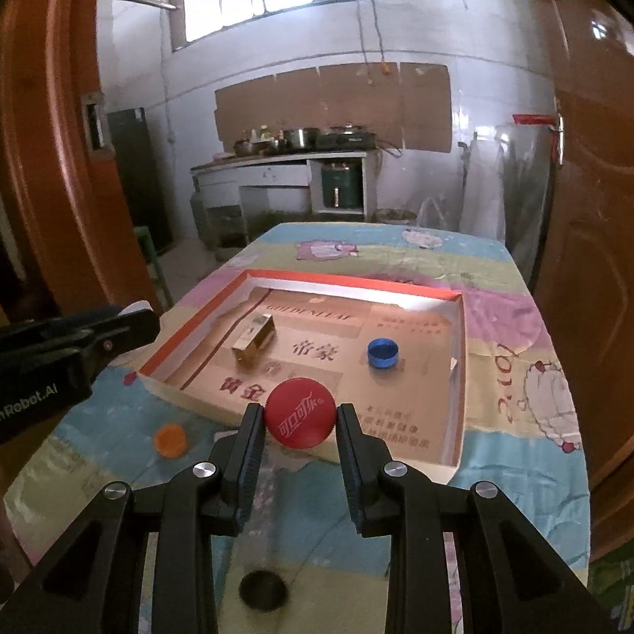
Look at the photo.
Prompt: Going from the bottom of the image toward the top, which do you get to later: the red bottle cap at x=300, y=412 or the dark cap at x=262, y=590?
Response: the red bottle cap

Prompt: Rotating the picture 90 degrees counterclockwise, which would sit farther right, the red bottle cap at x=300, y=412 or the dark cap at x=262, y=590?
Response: the dark cap

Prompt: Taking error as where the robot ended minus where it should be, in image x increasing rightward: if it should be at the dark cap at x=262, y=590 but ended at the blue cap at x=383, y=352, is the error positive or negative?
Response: positive

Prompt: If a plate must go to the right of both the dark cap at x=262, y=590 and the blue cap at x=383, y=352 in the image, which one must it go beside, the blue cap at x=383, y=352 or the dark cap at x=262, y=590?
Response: the blue cap

